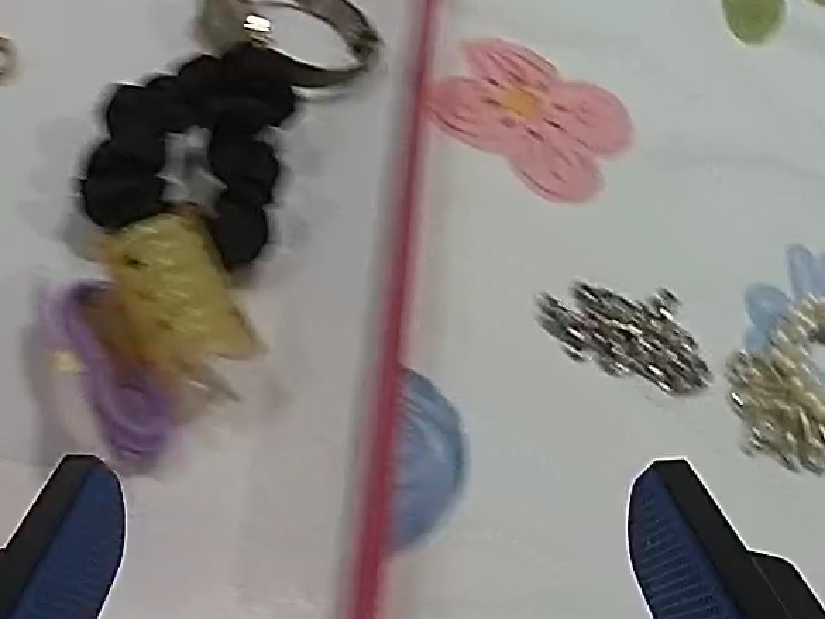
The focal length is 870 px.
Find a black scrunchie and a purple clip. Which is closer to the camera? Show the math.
Black scrunchie: pixel (240, 92), depth ≈ 25.4 cm
Purple clip: pixel (114, 411), depth ≈ 19.1 cm
Comparison: 19.1 < 25.4
Closer to the camera: purple clip
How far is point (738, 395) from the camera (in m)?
0.271
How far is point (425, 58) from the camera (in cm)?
28.5
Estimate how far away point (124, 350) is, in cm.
19.9
